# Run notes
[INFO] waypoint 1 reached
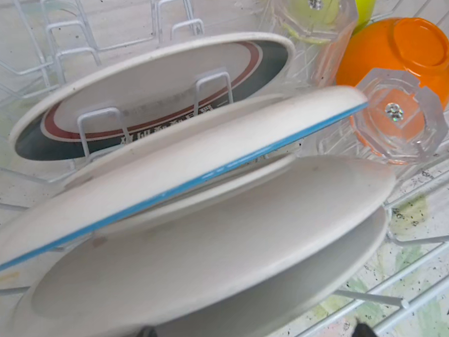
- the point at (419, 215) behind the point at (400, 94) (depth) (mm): 87
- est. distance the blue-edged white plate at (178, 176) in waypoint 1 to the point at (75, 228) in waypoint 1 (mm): 34
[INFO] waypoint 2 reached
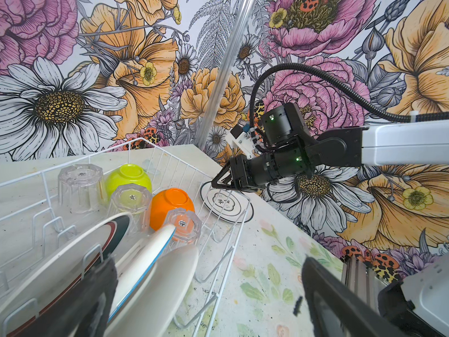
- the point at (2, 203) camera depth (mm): 325
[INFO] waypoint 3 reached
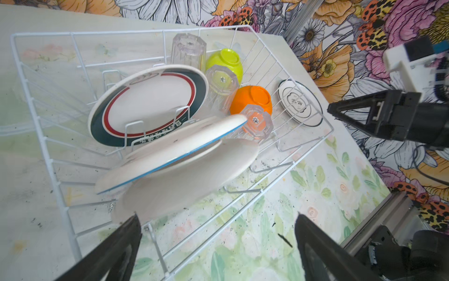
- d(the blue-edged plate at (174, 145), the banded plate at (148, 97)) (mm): 126
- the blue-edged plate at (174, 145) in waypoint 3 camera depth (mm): 131
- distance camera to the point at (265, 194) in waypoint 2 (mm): 814
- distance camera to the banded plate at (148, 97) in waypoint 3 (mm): 223
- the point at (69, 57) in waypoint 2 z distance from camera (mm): 407
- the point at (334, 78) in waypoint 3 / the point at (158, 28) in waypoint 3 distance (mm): 689
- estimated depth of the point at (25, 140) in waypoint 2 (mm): 420
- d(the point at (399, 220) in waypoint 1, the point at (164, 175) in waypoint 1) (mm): 271
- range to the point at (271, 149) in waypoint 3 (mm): 417
